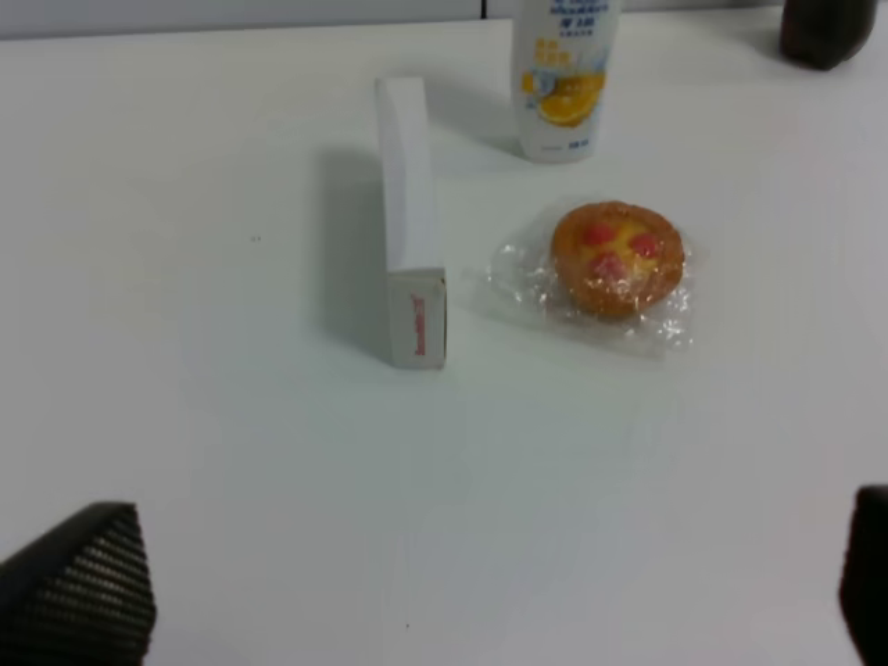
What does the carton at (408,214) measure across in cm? 2.6
